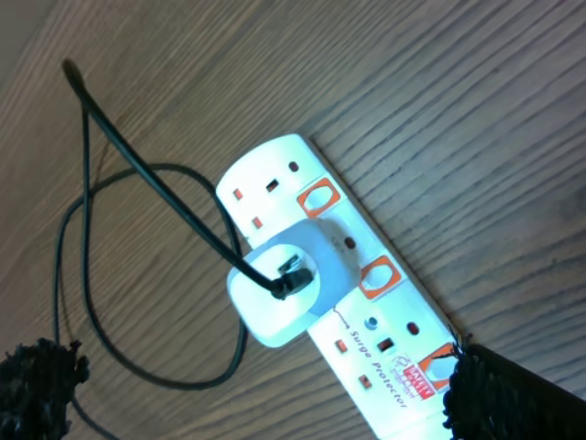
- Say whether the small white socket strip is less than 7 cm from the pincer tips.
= No.
